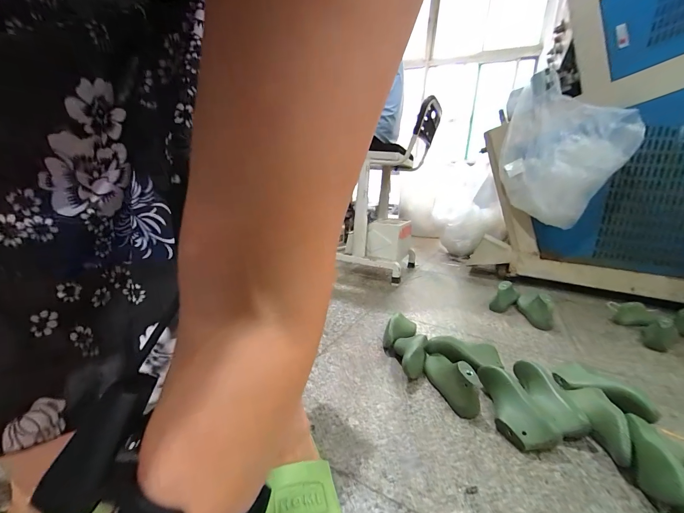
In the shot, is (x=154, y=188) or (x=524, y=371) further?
(x=524, y=371)

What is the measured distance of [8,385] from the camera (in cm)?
22.2

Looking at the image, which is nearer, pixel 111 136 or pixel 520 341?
pixel 111 136

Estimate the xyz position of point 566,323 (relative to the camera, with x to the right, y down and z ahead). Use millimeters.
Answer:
(762, 229, 1043)

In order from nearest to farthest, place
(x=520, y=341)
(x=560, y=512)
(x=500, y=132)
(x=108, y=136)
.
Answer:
(x=108, y=136) < (x=560, y=512) < (x=520, y=341) < (x=500, y=132)

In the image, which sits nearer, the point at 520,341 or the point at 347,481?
the point at 347,481

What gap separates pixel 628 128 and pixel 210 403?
1.533 m

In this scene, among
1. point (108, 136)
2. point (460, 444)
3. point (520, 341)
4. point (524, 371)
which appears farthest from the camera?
point (520, 341)

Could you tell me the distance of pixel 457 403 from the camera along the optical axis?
604 millimetres

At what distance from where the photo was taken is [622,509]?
1.474 ft

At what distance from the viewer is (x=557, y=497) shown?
1.507 ft

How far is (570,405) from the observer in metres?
0.586

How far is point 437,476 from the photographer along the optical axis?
47.9cm

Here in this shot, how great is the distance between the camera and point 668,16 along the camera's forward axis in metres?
1.211

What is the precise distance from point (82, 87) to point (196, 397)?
0.877ft

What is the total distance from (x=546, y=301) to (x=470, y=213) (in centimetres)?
104.6

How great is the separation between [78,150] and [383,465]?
0.555 metres

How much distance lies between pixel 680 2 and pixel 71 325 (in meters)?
2.122

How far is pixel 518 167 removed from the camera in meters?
1.340

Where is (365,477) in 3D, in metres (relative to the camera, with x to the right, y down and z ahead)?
(0.035, 0.332, 0.461)

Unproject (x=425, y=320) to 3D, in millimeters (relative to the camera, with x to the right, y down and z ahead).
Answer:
(272, 211, 1005)

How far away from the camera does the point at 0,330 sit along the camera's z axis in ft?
0.710

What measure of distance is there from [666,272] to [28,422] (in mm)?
2020
